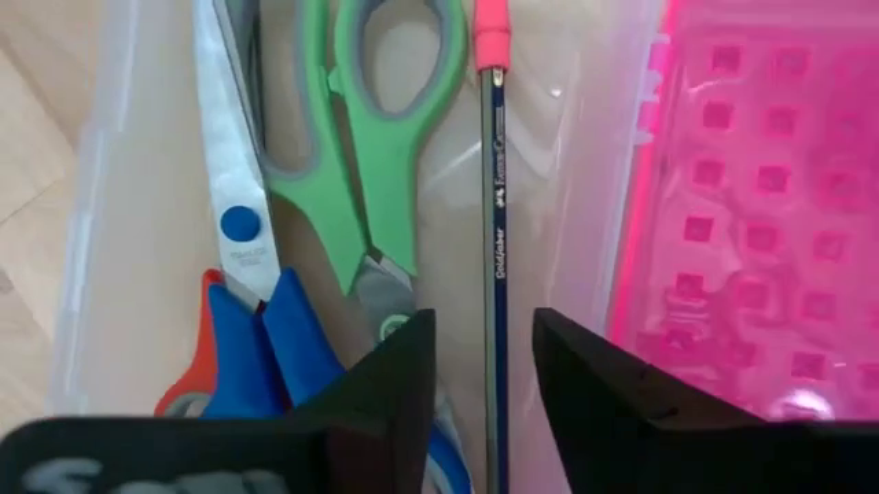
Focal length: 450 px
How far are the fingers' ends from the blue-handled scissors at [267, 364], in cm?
Roughly 6.2 centimetres.
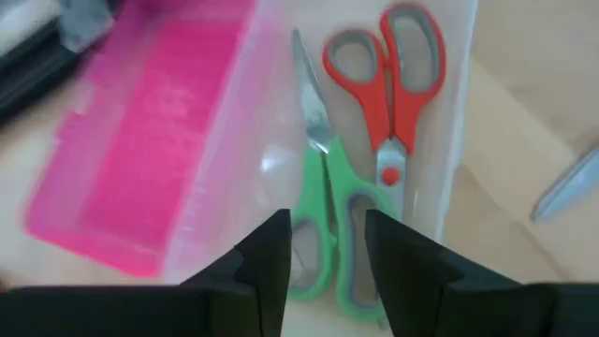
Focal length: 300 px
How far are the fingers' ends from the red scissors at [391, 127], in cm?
Roughly 8.5 centimetres.
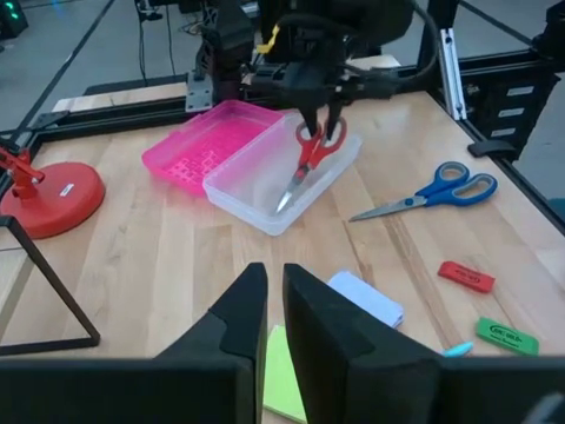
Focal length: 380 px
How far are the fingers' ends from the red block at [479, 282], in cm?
Roughly 36.0 centimetres.
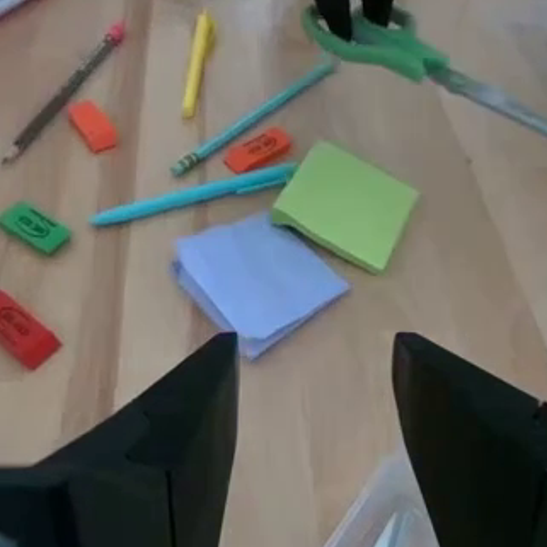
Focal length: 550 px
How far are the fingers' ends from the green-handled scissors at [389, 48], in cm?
Roughly 24.1 centimetres.
